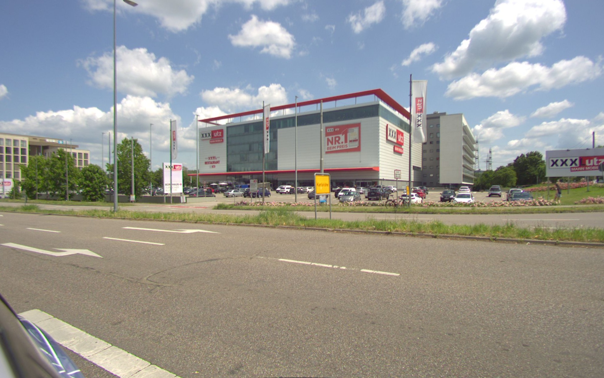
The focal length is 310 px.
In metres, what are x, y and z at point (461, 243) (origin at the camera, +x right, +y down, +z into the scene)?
(3.67, 1.20, 7.02)

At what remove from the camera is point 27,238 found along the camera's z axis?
401 inches

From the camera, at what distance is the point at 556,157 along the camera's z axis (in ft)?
167

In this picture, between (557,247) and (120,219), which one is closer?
(557,247)

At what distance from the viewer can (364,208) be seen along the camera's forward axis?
2384 cm

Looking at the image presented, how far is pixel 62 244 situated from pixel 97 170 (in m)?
57.9

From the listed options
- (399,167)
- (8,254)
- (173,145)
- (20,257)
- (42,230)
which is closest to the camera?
(20,257)

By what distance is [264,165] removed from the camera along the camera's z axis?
34609mm

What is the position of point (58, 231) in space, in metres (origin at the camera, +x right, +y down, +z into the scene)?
(-8.91, 1.58, 11.69)

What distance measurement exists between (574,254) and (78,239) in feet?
40.4

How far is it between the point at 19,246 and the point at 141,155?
46.0 meters

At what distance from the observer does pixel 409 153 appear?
85.3ft

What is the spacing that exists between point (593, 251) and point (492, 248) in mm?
1602

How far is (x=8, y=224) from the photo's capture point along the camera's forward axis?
14919 millimetres

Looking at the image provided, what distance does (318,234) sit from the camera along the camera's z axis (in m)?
8.88

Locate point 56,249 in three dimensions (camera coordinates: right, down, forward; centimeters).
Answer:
(-611, 152, 795)

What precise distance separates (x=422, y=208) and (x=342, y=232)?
14.7 meters

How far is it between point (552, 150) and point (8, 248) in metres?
65.6

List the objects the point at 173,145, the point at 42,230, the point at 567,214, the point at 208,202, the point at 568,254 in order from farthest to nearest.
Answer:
the point at 208,202, the point at 173,145, the point at 567,214, the point at 42,230, the point at 568,254

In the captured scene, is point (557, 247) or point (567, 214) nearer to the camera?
point (557, 247)

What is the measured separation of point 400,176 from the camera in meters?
22.5

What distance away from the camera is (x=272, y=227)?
10.4 meters

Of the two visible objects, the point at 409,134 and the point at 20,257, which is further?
the point at 409,134
